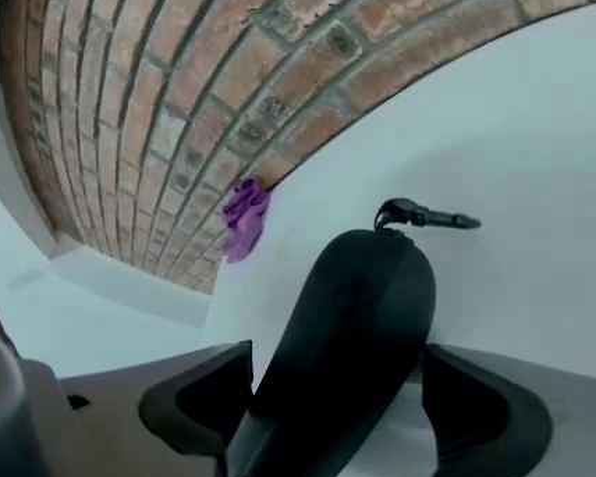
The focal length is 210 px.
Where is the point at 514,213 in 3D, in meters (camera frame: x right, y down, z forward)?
(0.124, -0.016, 0.083)

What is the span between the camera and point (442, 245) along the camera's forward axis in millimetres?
115

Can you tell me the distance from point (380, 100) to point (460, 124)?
0.126 m

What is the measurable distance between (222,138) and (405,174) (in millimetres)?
284

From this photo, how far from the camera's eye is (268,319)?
0.239 metres

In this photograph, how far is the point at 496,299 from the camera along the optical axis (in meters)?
0.077

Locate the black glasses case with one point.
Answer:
(350,309)

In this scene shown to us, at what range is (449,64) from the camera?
165 mm

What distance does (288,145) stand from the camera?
1.024ft

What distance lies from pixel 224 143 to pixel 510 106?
0.365 m

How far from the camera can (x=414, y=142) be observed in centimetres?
16.9

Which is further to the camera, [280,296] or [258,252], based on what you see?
[258,252]

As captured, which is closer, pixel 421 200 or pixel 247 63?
pixel 421 200

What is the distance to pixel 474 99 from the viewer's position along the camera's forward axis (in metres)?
0.130

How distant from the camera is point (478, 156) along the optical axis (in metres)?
0.113

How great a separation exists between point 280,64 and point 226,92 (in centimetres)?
8.4

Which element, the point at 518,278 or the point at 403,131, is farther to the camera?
the point at 403,131

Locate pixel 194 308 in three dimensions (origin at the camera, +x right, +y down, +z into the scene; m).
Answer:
(-0.597, 0.387, 1.132)
